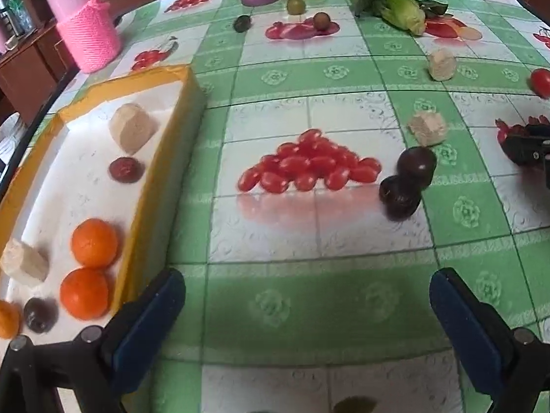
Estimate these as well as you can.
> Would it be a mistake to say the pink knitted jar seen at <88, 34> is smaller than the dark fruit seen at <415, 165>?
yes
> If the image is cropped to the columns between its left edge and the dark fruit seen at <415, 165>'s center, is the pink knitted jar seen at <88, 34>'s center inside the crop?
yes
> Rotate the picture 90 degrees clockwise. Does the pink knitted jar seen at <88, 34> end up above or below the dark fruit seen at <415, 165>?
above
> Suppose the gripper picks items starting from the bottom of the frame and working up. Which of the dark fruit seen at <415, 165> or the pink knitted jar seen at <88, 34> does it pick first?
the dark fruit
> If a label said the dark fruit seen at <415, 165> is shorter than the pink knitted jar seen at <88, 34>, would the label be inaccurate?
no
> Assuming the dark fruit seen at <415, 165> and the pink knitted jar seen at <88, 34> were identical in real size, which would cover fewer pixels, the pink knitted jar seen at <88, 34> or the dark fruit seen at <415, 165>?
the pink knitted jar
